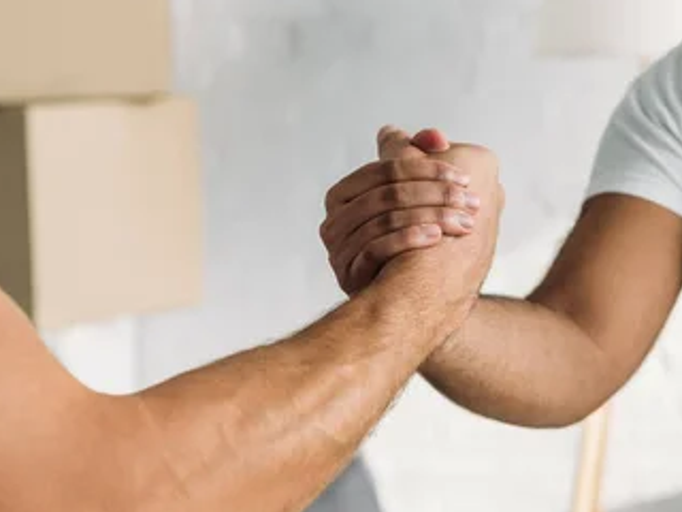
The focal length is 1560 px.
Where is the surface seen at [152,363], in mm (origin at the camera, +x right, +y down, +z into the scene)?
(-377, 215, 3158)

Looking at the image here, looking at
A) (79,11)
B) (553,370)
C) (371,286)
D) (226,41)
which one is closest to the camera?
(371,286)

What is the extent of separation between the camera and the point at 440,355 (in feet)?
4.74

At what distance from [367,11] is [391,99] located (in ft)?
0.61

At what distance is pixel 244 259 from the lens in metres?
3.19

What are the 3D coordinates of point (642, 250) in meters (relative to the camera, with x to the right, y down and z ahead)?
(0.29, -0.01, 1.52)

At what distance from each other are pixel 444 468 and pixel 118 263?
39.5 inches

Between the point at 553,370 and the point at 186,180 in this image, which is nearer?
the point at 553,370

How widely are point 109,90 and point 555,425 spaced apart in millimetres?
1337

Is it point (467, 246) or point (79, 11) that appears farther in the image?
point (79, 11)

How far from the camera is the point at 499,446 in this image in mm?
3420

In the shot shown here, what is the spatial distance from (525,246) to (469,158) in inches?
76.7

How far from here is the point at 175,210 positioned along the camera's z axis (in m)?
2.81

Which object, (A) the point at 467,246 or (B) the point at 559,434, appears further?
(B) the point at 559,434

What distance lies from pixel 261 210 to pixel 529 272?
24.1 inches

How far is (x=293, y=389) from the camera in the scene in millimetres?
1065

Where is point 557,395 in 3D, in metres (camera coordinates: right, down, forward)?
(0.21, 0.14, 1.52)

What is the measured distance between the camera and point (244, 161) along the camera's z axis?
124 inches

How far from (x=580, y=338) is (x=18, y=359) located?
0.72 metres

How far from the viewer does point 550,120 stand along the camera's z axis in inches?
131

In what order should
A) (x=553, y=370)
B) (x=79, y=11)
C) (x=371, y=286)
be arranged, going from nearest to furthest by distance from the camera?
1. (x=371, y=286)
2. (x=553, y=370)
3. (x=79, y=11)

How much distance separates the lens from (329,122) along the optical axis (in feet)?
10.4

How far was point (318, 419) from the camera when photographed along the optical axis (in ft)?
3.49
